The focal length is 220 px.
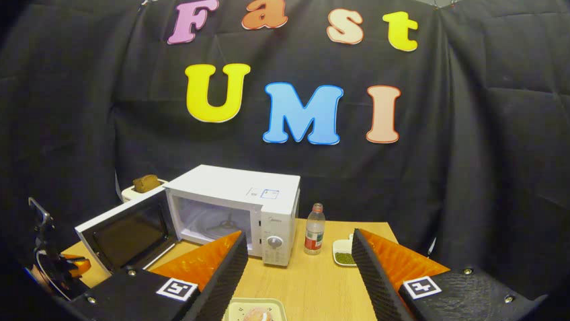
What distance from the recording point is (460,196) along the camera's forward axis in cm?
64.2

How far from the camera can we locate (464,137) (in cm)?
66.2

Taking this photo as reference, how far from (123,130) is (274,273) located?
1.08 metres

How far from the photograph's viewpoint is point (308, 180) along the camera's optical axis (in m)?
0.94

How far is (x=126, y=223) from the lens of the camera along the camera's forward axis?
433mm

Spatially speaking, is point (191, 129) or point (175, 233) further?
point (191, 129)

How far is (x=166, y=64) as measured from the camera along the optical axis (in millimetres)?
853

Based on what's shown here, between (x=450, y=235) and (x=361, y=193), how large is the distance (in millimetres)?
476

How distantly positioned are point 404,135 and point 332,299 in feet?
2.68

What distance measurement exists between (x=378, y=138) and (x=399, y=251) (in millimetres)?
869

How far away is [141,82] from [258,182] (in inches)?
34.48

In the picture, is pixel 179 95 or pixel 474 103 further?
pixel 179 95

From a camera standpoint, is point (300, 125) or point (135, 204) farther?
point (300, 125)

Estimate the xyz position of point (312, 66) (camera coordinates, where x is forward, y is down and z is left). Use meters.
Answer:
(0.839, -0.454, -0.113)

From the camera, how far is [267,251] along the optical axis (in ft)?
1.91

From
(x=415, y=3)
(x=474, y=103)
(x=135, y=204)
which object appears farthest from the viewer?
(x=415, y=3)

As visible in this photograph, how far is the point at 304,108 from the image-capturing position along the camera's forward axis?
0.88 meters

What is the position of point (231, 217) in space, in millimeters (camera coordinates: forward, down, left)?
(718, 226, 189)

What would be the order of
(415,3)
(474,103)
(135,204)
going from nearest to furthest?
(135,204) < (474,103) < (415,3)

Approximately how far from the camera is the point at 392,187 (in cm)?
92.3

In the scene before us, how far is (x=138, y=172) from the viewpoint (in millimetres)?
989

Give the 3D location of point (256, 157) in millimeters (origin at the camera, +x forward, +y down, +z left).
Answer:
(935, -12, 125)

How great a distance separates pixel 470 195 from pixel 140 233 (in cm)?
114.7
